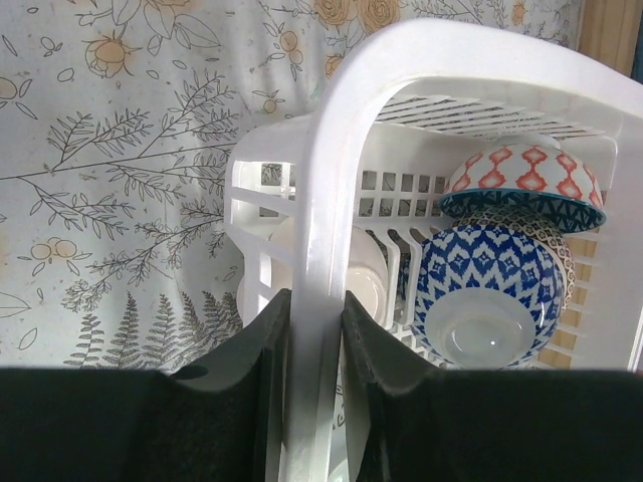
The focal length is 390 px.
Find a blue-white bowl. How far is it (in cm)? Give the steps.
Position in the image: (489, 283)
Edges: (417, 289), (560, 307)
Span in pixels = sqrt((560 - 417)^2 + (307 - 289)^2) = 144 px
Physical span ≈ 8.7 cm
Depth = focal length * physical span / span in pixels = 390 * 8.7 / 144 = 23.6 cm
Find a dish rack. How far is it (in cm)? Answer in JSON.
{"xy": [374, 185], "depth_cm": 25.3}
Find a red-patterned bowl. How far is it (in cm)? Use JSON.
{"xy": [525, 171], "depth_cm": 22.0}
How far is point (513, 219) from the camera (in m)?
0.234
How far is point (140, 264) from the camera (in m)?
0.219
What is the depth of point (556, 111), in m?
0.173
